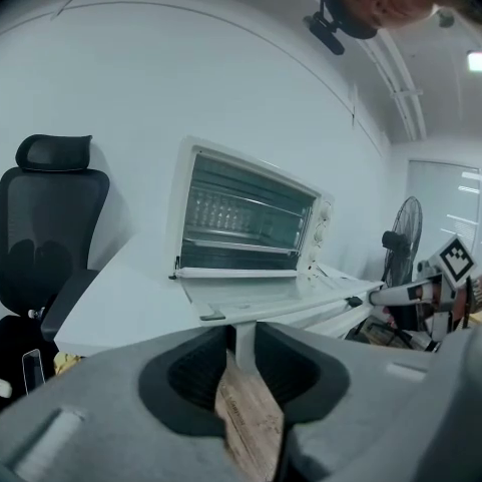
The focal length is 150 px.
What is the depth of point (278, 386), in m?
0.08
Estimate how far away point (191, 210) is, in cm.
46.7
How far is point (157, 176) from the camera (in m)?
0.57
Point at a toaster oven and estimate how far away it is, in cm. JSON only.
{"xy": [239, 219], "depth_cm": 55.1}
